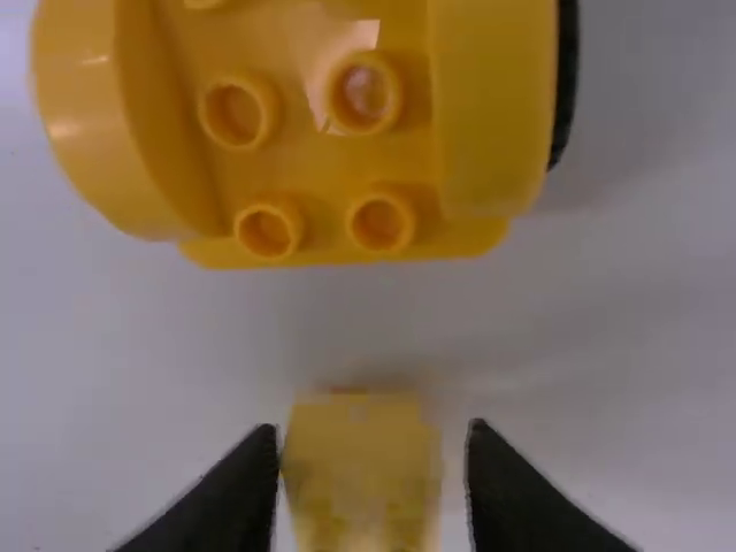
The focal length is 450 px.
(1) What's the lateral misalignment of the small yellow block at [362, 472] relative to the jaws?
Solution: left 2 mm
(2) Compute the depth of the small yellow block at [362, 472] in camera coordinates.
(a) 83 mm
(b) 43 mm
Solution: (a)
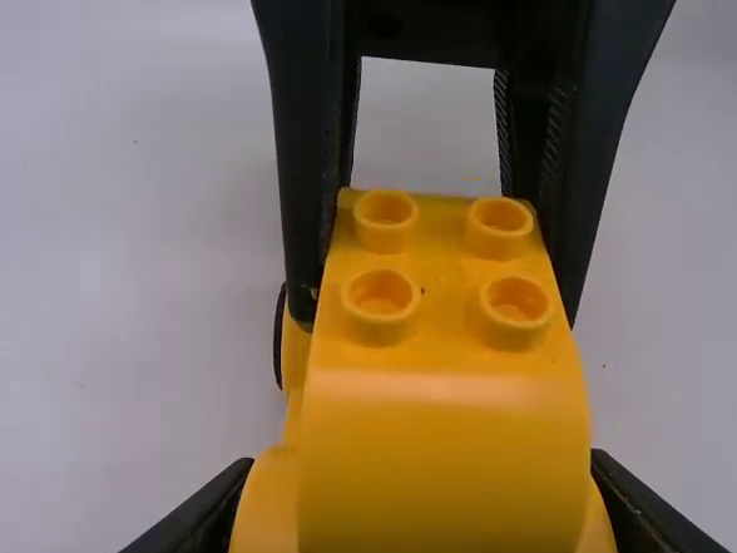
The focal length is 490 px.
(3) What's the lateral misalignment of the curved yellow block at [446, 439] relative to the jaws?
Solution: right 3 mm
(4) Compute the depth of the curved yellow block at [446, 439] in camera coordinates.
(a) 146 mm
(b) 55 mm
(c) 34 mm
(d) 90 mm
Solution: (b)
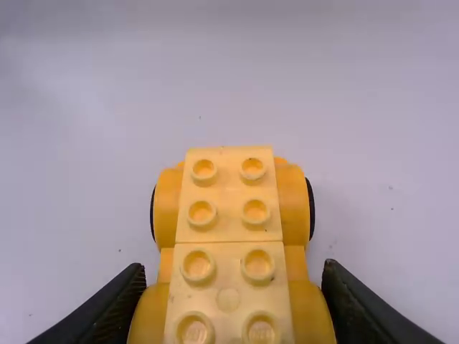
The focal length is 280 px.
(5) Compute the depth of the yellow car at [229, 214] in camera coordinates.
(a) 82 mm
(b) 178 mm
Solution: (a)
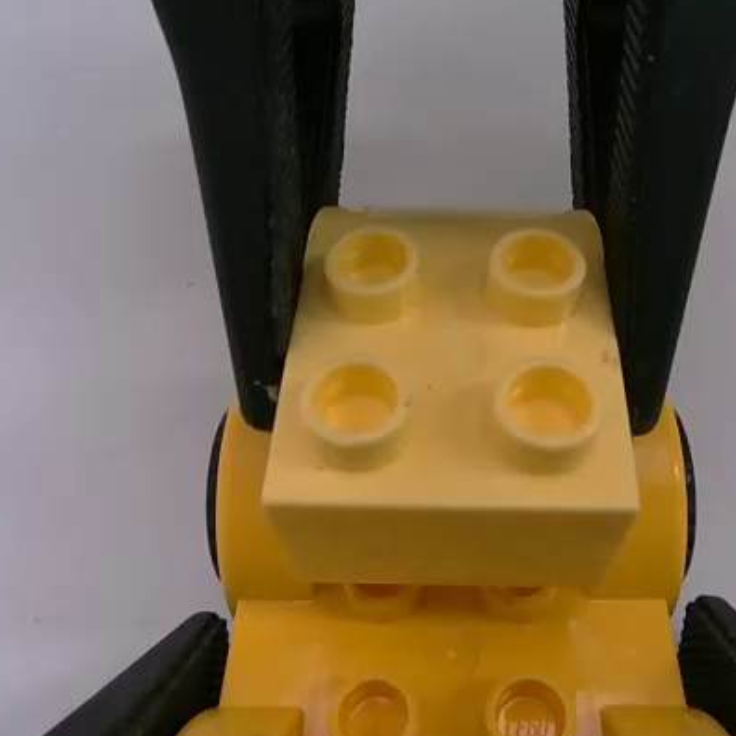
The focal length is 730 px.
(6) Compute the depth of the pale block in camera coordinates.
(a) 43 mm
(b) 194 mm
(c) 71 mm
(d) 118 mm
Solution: (c)
